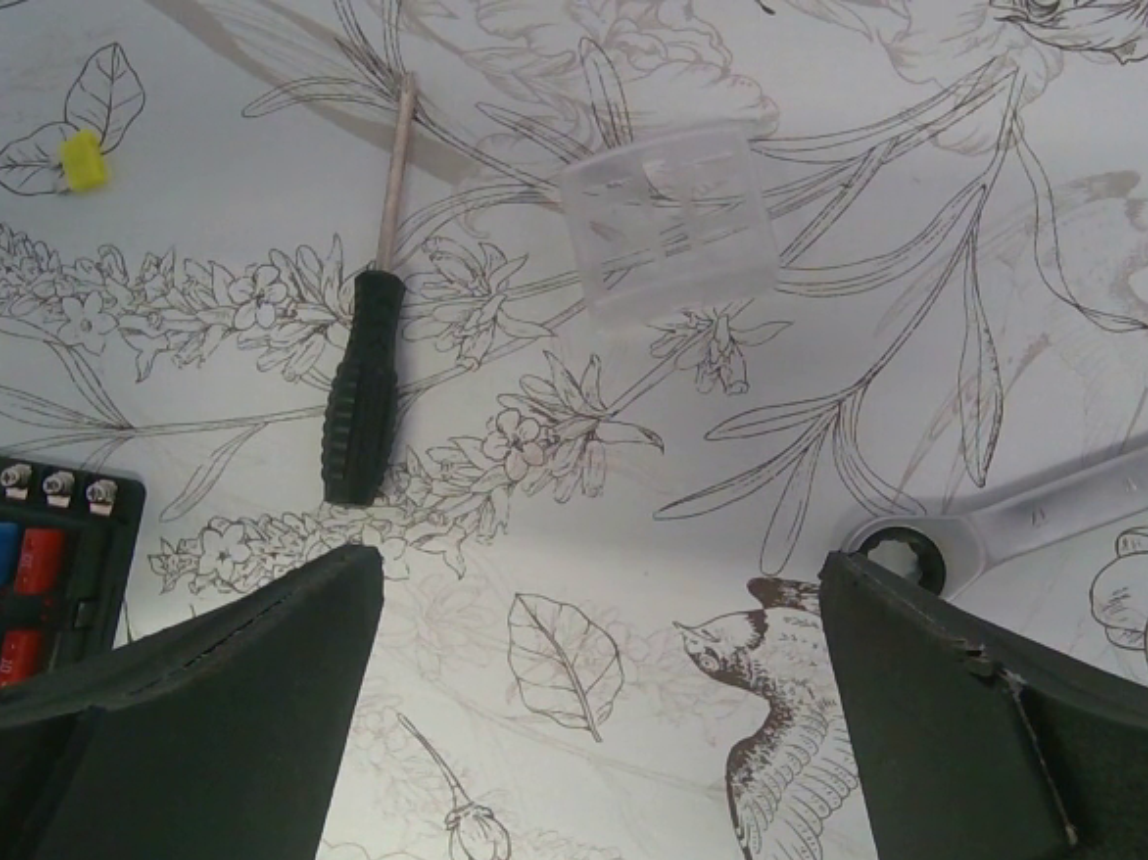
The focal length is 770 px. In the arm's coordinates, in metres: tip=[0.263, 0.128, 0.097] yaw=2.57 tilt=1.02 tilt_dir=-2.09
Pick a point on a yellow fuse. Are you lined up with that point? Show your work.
Yellow fuse: at (85, 167)
Going straight down, the gripper lands at: (617, 572)
Error right in the picture ≈ -0.185 m
Error up in the picture ≈ 0.139 m
Picture right, in the arm's axes = (cos(yaw), sin(yaw)) = (cos(2.57), sin(2.57)) = (-0.841, 0.541)
Picture up, in the arm's axes = (-sin(yaw), cos(yaw)) = (-0.541, -0.841)
Move = error right × picture right + error up × picture up = -0.185 × (-0.841, 0.541) + 0.139 × (-0.541, -0.841) = (0.080, -0.217) m
Goal = tip + move = (0.263, 0.128) + (0.080, -0.217) = (0.343, -0.089) m
Length of the move = √(0.080² + (-0.217)²) = 0.231 m
Lined up (within 0.02 m)? 0.231 ≥ 0.02, so no
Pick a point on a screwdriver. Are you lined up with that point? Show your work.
Screwdriver: at (359, 430)
Going straight down, the gripper lands at: (617, 572)
Error right in the picture ≈ -0.076 m
Error up in the picture ≈ 0.043 m
Picture right, in the arm's axes = (cos(yaw), sin(yaw)) = (cos(2.57), sin(2.57)) = (-0.841, 0.541)
Picture up, in the arm's axes = (-sin(yaw), cos(yaw)) = (-0.541, -0.841)
Move = error right × picture right + error up × picture up = -0.076 × (-0.841, 0.541) + 0.043 × (-0.541, -0.841) = (0.041, -0.077) m
Goal = tip + move = (0.263, 0.128) + (0.041, -0.077) = (0.304, 0.051) m
Length of the move = √(0.041² + (-0.077)²) = 0.087 m
Lined up (within 0.02 m)? 0.087 ≥ 0.02, so no
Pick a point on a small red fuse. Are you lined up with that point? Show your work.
Small red fuse: at (42, 557)
Going straight down, the gripper lands at: (617, 572)
Error right in the picture ≈ -0.170 m
Error up in the picture ≈ 0.004 m
Picture right, in the arm's axes = (cos(yaw), sin(yaw)) = (cos(2.57), sin(2.57)) = (-0.841, 0.541)
Picture up, in the arm's axes = (-sin(yaw), cos(yaw)) = (-0.541, -0.841)
Move = error right × picture right + error up × picture up = -0.170 × (-0.841, 0.541) + 0.004 × (-0.541, -0.841) = (0.141, -0.095) m
Goal = tip + move = (0.263, 0.128) + (0.141, -0.095) = (0.404, 0.033) m
Length of the move = √(0.141² + (-0.095)²) = 0.170 m
Lined up (within 0.02 m)? 0.170 ≥ 0.02, so no
